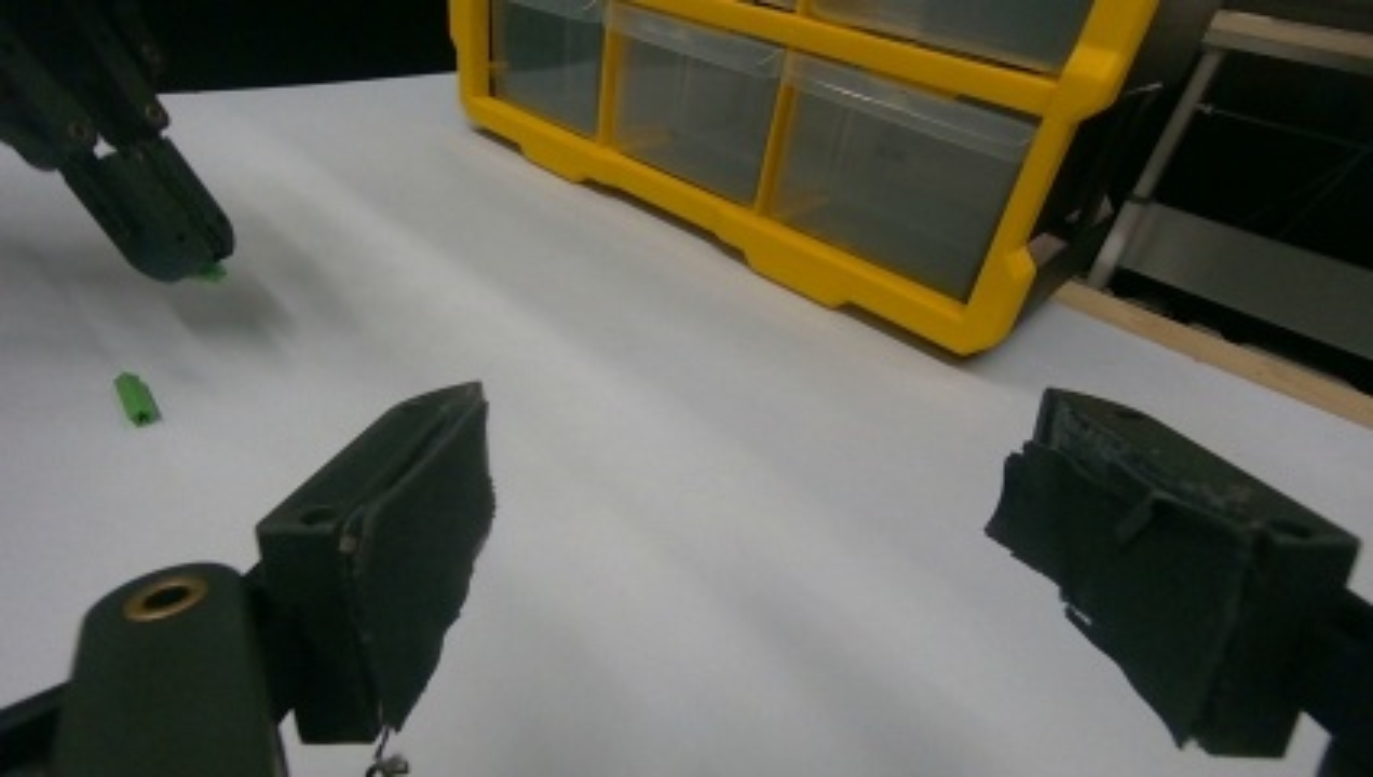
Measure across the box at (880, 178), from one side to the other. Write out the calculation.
Real span ≈ 7.8 cm
Opposite edges: (852, 252), (915, 89)
Span in pixels = √((915 − 852)² + (252 − 89)²) = 175 px
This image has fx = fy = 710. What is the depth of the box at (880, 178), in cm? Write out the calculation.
Depth = focal length × real span ÷ span in pixels = 710 × 7.8 ÷ 175 = 31.6 cm
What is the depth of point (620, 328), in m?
0.308
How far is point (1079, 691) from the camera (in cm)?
18.7
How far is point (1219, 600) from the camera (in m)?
0.067
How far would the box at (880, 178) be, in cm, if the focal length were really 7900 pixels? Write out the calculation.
Depth = focal length × real span ÷ span in pixels = 7900 × 7.8 ÷ 175 = 352.1 cm
